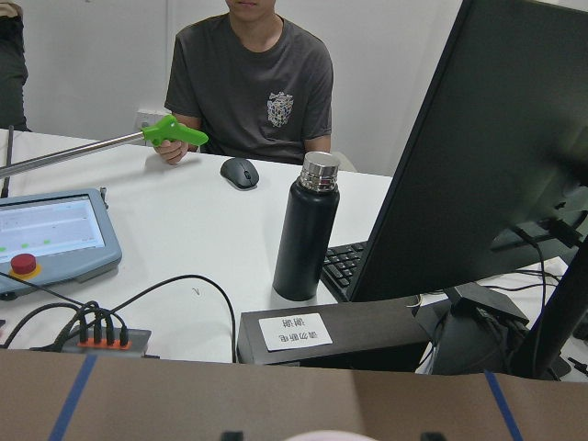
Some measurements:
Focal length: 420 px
range the monitor located at (x=492, y=164) to the black bottle located at (x=313, y=201):
22.7 cm
the black bottle located at (x=313, y=201) measured width:
6.7 cm
larger camera distance the black bottle located at (x=313, y=201) or the monitor located at (x=492, y=164):
The black bottle
